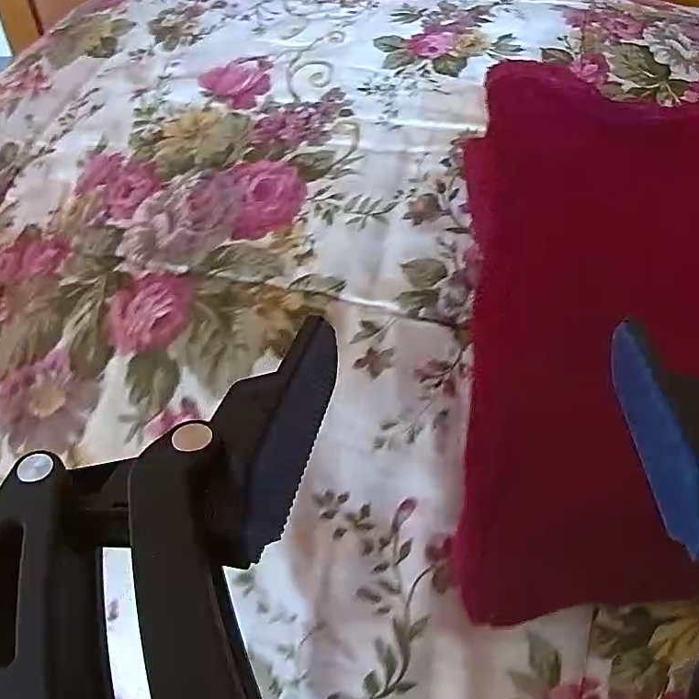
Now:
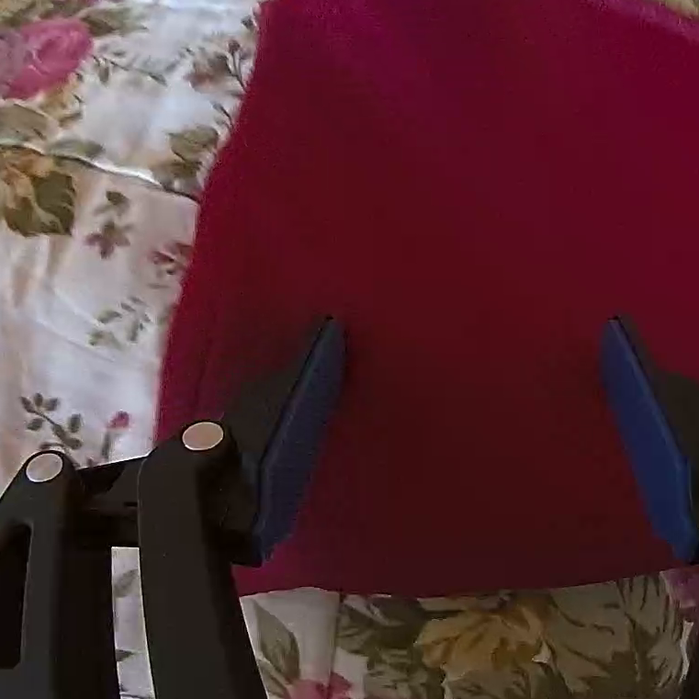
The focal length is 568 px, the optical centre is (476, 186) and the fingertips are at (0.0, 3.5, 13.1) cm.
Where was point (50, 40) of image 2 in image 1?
[263, 183]
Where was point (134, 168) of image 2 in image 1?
[379, 299]
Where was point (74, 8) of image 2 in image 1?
[276, 151]
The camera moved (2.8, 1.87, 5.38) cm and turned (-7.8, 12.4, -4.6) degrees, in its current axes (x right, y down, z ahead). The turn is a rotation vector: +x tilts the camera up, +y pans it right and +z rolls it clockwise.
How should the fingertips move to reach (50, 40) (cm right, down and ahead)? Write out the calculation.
Match in image 1: (263, 183)
Lens distortion: too large to triangulate
Depth ~ 21.1 cm
Right of the camera ~ -20.6 cm
Down from the camera ~ -7.0 cm
Offset = (right, down, depth) - fingertips = (-20.6, -7.0, 21.1) - (0.0, 3.5, 13.1) = (-20.6, -10.5, 8.0) cm
If I closed now, would that point be between the fingertips? no
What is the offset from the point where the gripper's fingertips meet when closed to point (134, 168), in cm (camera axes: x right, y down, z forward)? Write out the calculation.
Match in image 1: (379, 299)
Lens distortion: too large to triangulate
Depth ~ 17.9 cm
Right of the camera ~ -12.4 cm
Down from the camera ~ -0.7 cm
Offset = (right, down, depth) - fingertips = (-12.4, -0.7, 17.9) - (0.0, 3.5, 13.1) = (-12.4, -4.2, 4.8) cm
If I closed now, would that point be between the fingertips? no
